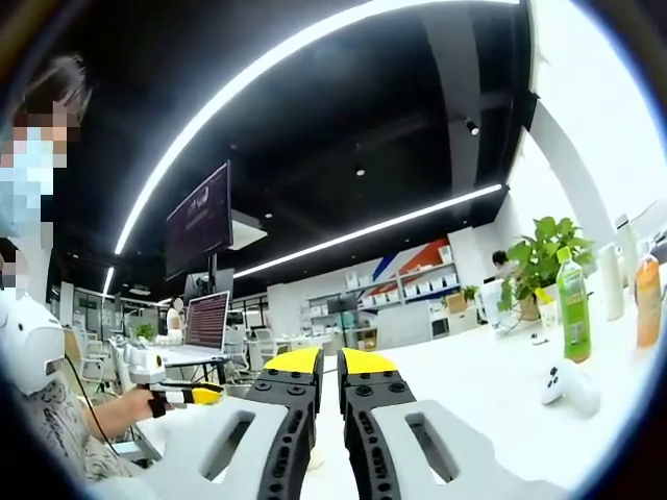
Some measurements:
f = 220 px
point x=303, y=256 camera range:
530.1 centimeters
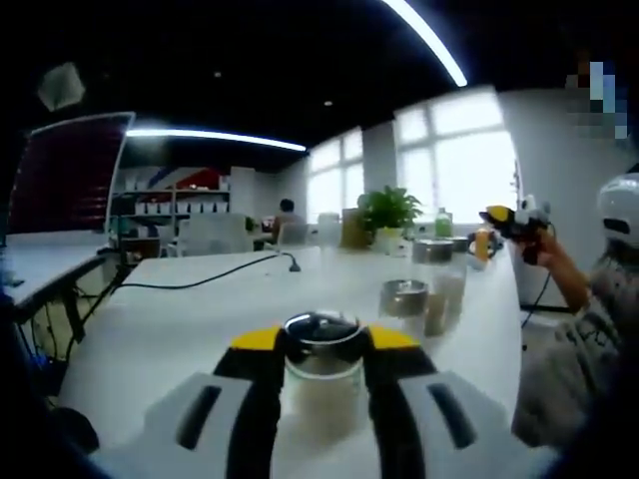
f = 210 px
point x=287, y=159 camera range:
539.4 centimeters
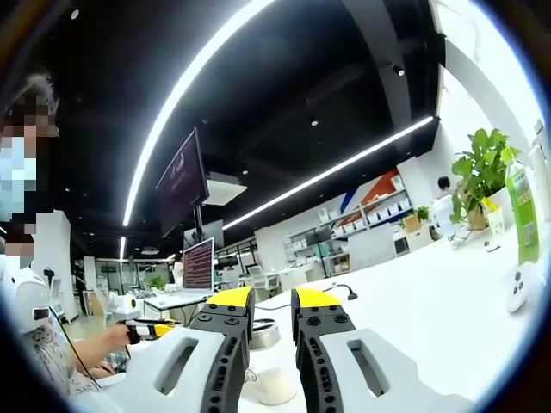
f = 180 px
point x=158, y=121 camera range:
148.6 centimeters
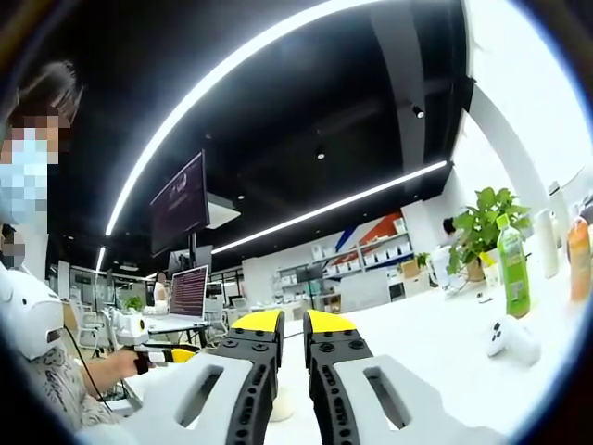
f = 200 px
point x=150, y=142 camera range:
151.8 centimeters
